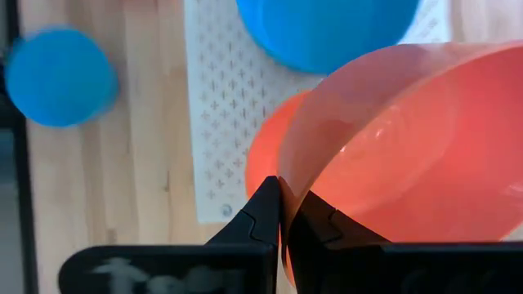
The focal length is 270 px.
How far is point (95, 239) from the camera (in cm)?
35.1
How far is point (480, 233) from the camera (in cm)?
12.6
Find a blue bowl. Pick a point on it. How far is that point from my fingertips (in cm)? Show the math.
Where the fingertips would meet: pixel (286, 191), depth ≈ 10.9 cm
Blue bowl: pixel (315, 33), depth ≈ 20.7 cm
Forward = object depth - fingertip depth = 20.7 - 10.9 = 9.8 cm
Right of the fingertips ≈ 3.2 cm
Down from the fingertips ≈ -10.6 cm
Total distance = sqrt(forward^2 + right^2 + down^2) = sqrt(9.8^2 + 3.2^2 + (-10.6)^2) = 14.8 cm
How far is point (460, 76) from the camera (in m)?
0.114
